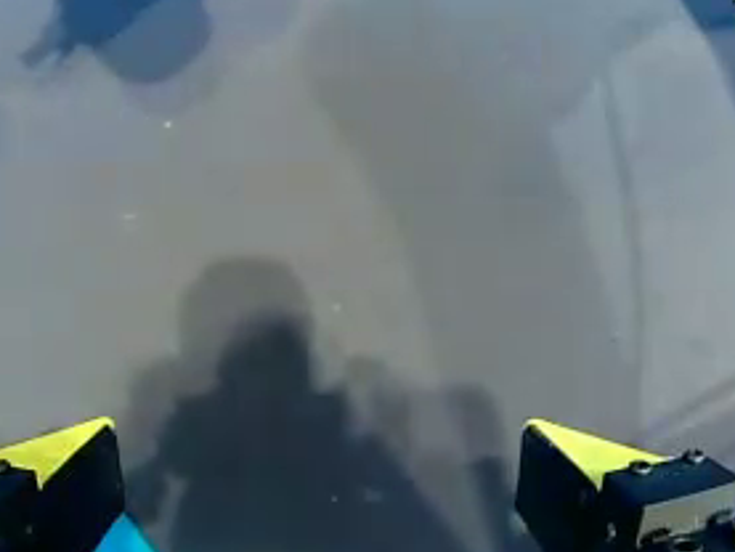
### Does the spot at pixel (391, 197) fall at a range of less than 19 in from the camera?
Yes.

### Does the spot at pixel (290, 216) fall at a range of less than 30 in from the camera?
Yes.

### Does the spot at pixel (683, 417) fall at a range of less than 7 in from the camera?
No.

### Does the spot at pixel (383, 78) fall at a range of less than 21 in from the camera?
Yes.

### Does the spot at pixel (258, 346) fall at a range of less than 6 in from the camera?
No.

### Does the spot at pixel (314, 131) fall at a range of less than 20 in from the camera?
Yes.

